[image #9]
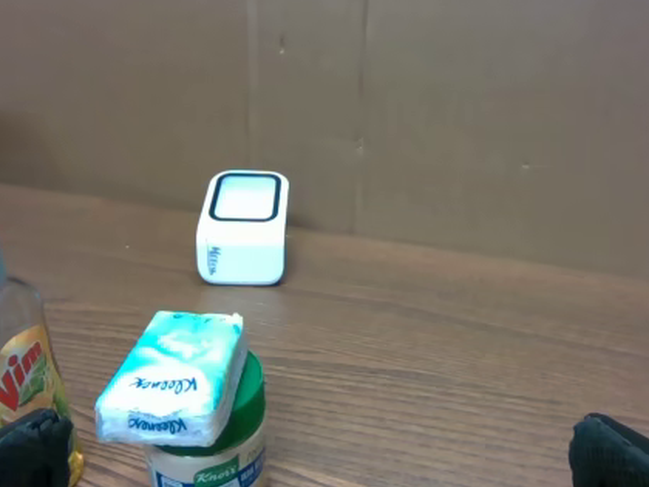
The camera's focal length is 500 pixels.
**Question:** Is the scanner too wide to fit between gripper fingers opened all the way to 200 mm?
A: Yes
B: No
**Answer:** B: No

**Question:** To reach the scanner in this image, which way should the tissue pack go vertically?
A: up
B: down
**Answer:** A: up

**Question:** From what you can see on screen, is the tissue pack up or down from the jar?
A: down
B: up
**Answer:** B: up

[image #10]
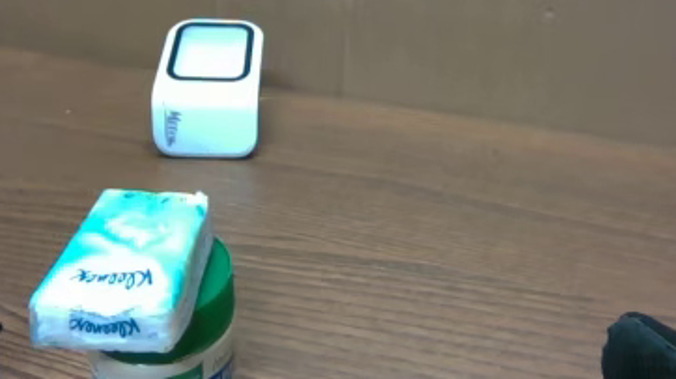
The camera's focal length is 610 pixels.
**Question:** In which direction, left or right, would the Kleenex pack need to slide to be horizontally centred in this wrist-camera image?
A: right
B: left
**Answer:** A: right

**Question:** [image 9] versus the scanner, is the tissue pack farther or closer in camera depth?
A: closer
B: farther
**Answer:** A: closer

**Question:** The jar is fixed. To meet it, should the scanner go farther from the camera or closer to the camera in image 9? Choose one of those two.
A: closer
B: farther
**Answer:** A: closer

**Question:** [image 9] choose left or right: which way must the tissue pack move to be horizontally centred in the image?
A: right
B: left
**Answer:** A: right

